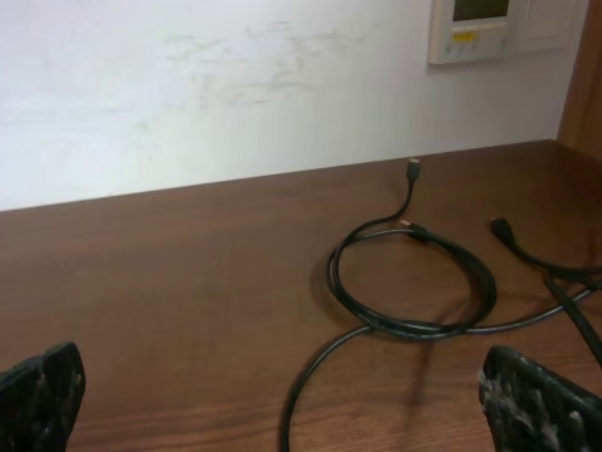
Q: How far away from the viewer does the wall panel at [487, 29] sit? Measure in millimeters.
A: I'd estimate 574 mm.
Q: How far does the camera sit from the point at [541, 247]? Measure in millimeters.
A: I'd say 428 mm.
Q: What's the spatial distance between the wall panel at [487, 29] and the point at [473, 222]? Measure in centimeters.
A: Close to 29.4 cm.
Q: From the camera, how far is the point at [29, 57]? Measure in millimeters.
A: Its depth is about 488 mm.
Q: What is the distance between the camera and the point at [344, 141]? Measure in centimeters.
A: The camera is 62.6 cm from the point at [344, 141].
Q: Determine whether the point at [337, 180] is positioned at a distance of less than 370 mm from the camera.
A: No.
